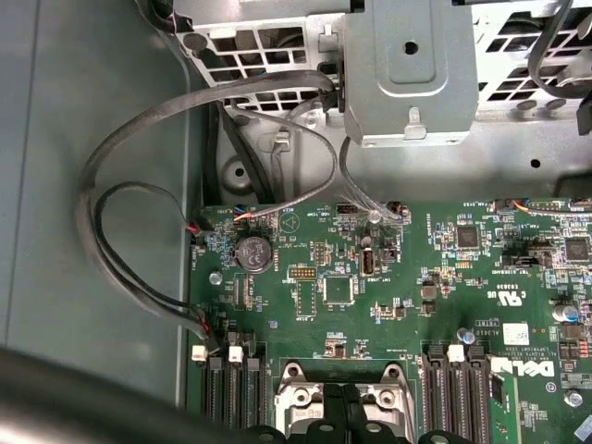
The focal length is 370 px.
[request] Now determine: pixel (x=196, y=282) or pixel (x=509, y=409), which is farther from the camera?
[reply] pixel (x=196, y=282)
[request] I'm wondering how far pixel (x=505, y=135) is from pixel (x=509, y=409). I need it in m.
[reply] 0.158 meters
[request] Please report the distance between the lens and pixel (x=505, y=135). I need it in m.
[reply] 0.228 meters
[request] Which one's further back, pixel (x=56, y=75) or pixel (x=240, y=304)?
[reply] pixel (x=240, y=304)
